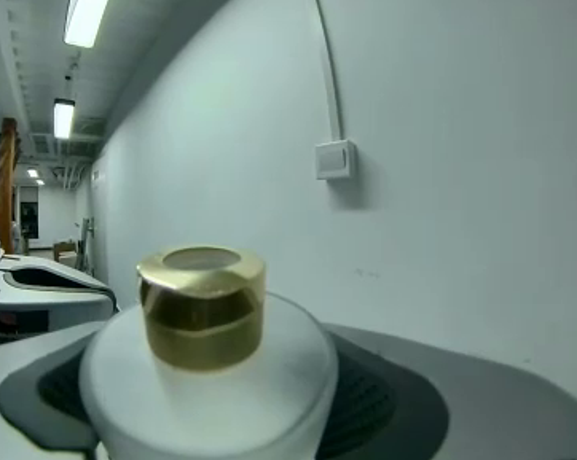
pixel 287,29 ↔ pixel 196,199 distance (cm) = 77.1
lens-to-pixel 287,29 distance (cm) = 64.1
d(pixel 337,295, pixel 243,105) (cm) = 69.0
